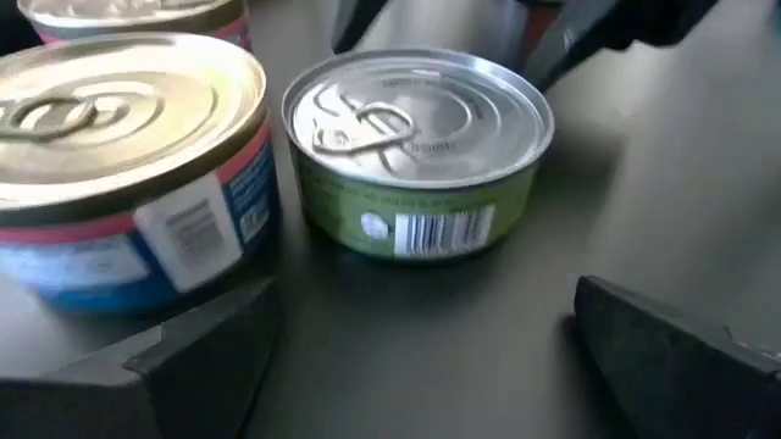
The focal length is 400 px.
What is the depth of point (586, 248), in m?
0.13
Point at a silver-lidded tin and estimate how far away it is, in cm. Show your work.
Pixel: (419, 126)
Opposite edges: (294, 154), (542, 154)
Size in pixels = 542 - 294 = 248 px
Real size ≈ 6.8 cm
Depth = focal length * real size / size in pixels = 400 * 6.8 / 248 = 11.0 cm
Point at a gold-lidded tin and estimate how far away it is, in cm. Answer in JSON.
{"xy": [66, 20], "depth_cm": 14.1}
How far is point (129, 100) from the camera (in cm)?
10.0
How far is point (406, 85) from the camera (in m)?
0.13
